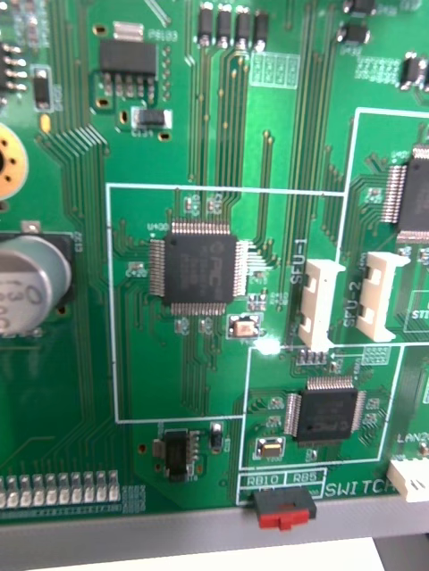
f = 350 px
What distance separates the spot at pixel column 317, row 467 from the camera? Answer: 64 mm
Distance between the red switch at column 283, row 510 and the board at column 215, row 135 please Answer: 61 mm
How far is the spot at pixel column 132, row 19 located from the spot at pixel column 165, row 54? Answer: 5 mm
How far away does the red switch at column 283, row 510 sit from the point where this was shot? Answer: 59 mm
